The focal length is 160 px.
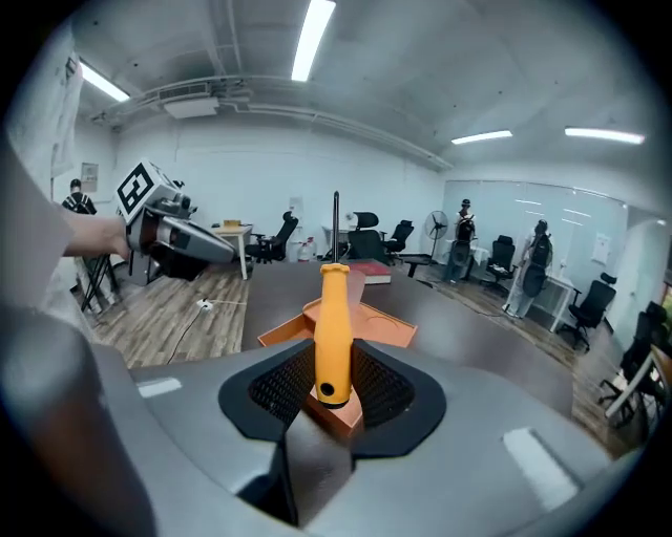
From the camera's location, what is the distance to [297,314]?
0.470 meters

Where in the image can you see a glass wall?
(572, 233)

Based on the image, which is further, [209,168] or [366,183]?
[366,183]

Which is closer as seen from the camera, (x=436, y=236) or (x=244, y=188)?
(x=244, y=188)

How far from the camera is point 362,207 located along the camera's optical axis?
3357 millimetres

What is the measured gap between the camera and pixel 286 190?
2.753 metres

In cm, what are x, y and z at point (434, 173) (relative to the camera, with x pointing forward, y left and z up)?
(371.7, -276.0, 252.5)

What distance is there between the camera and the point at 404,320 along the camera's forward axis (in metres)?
0.475

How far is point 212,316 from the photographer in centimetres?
136.5

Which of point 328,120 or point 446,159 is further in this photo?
point 446,159

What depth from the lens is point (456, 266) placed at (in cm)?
265.3

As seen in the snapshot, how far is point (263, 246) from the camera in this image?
7.597ft

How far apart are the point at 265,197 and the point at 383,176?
2.608 meters

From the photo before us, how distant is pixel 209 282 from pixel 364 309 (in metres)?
2.522

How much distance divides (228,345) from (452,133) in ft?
18.236

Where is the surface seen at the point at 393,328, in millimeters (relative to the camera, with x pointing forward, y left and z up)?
(333, -129, -150)

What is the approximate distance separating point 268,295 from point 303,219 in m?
2.687

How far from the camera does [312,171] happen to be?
2.799 m

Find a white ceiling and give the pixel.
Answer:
[420,85]
